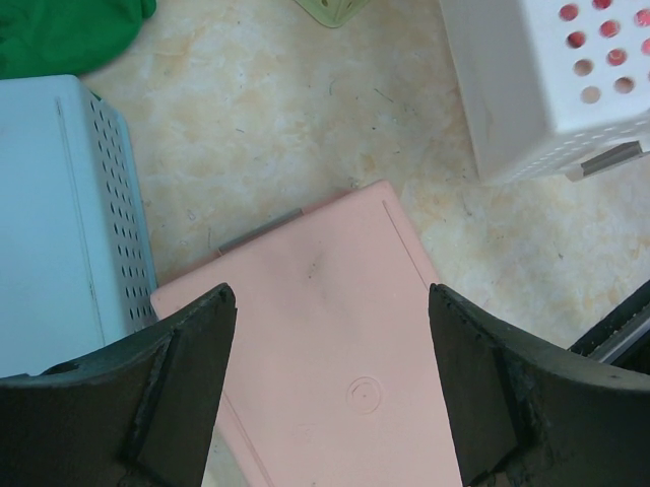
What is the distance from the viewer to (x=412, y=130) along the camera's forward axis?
0.411m

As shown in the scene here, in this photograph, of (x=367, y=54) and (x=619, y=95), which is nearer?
(x=619, y=95)

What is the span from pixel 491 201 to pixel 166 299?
33.4 centimetres

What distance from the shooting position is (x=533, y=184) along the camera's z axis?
1.435 feet

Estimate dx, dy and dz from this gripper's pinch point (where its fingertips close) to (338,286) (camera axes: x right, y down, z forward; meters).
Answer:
(0.005, 0.011, 0.134)

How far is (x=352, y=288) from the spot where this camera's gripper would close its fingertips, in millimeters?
137

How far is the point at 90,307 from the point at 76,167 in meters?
0.090

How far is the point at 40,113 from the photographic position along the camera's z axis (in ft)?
0.816

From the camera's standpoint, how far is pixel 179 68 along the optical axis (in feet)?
1.188

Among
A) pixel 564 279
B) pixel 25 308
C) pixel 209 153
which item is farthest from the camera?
pixel 564 279

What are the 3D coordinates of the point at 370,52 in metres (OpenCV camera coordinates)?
(0.042, -0.200, 0.411)

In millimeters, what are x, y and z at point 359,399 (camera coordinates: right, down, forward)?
(20, 108, 275)

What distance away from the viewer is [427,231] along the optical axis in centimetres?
39.9

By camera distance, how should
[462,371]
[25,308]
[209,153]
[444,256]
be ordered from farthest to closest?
[444,256]
[209,153]
[25,308]
[462,371]

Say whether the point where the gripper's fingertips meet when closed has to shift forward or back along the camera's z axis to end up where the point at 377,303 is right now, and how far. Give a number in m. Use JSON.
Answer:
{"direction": "forward", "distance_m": 0.139}

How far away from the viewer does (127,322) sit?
25.3cm

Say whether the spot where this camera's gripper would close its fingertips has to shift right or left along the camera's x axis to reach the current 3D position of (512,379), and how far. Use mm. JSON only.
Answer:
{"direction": "right", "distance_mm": 36}

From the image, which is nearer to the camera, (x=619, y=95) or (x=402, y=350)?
(x=619, y=95)

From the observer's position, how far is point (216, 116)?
1.195ft

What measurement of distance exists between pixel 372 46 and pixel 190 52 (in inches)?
7.17

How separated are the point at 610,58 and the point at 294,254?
0.691 ft

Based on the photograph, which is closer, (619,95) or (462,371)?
(462,371)

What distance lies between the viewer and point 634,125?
0.207 meters

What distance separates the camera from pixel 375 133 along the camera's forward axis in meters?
0.400

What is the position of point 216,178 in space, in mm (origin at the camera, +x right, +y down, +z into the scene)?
(-102, -60, 357)

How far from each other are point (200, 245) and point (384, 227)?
0.161 m

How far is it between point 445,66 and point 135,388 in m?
0.448
